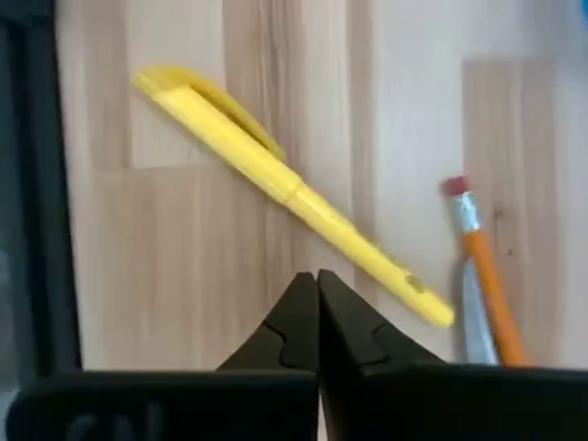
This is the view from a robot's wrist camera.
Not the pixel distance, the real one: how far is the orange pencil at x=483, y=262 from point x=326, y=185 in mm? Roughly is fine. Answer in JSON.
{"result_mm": 63}
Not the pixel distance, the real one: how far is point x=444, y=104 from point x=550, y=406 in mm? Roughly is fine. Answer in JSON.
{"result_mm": 126}
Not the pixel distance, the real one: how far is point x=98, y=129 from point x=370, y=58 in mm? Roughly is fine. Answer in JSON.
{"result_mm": 94}
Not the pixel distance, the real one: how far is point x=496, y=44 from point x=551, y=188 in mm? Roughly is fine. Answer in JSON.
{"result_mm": 57}
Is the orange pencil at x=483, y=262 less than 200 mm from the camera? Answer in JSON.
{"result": true}
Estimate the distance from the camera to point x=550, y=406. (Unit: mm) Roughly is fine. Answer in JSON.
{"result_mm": 36}
